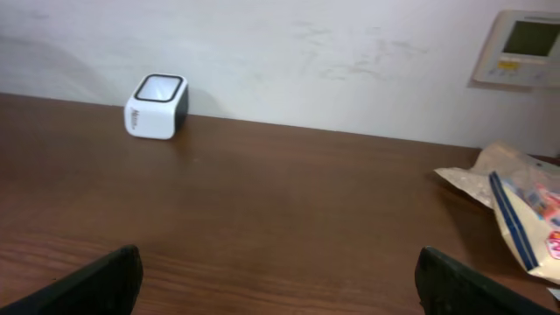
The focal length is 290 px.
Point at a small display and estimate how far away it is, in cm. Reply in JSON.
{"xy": [534, 36], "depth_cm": 48.5}
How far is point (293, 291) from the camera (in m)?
0.277
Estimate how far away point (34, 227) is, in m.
0.318
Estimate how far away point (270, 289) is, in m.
0.277
